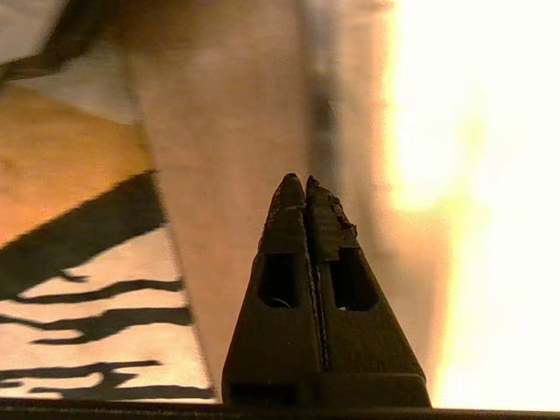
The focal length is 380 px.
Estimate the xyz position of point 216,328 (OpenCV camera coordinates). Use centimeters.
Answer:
(-11.0, 20.3, 64.2)

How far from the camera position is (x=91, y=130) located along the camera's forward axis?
50.0 cm

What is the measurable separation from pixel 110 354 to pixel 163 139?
16.50 inches

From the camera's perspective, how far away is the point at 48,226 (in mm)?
560

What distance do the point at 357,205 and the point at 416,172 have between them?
9.1cm

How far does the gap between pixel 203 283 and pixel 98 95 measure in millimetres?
316

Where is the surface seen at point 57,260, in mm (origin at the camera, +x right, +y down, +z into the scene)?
(-356, 81, 586)

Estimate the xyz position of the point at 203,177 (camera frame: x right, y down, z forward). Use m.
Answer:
(-0.109, -0.046, 0.529)

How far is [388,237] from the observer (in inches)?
21.60

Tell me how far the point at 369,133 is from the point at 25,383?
30.69 inches

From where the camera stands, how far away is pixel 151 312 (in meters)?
0.627

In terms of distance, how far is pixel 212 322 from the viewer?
0.636 metres

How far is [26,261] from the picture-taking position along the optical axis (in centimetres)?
58.9

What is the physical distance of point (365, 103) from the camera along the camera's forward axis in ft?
1.592

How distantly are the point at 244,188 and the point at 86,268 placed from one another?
11.58 inches

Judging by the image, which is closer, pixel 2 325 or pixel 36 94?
pixel 36 94

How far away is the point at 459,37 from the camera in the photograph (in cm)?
44.6

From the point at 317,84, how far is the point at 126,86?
0.244m

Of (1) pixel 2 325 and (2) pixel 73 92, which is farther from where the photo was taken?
(1) pixel 2 325

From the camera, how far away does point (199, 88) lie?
48.0cm
